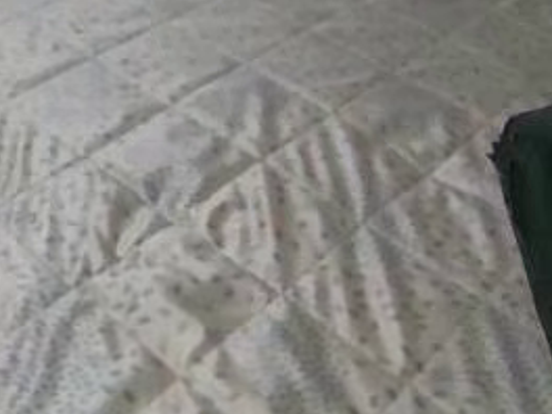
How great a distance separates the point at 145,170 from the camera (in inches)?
25.37

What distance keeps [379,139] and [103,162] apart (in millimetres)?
229

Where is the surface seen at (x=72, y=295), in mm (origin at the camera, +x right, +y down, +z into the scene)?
(-133, 57, 553)

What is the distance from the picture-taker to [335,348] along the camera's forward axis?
1.849 feet

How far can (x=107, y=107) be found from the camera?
2.256 ft

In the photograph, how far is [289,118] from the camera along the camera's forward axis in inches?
28.31

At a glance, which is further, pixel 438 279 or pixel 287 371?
pixel 438 279

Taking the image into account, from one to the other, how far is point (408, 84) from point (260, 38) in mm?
141

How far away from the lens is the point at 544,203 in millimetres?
101

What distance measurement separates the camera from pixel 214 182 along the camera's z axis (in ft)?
2.128

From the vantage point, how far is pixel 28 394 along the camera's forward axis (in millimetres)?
499

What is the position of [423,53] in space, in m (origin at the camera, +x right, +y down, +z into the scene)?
(0.138, -0.148, 0.825)

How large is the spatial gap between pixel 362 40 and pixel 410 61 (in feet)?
0.163

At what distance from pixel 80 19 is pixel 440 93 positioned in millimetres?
335

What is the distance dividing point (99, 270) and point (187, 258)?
0.201 ft

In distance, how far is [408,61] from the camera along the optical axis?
2.653 feet

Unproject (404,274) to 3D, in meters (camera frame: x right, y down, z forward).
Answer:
(0.086, 0.044, 0.619)

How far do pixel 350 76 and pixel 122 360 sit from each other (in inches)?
14.30

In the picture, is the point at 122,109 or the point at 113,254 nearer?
the point at 113,254

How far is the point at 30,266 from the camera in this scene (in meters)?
0.562

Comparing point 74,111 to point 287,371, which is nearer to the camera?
point 287,371
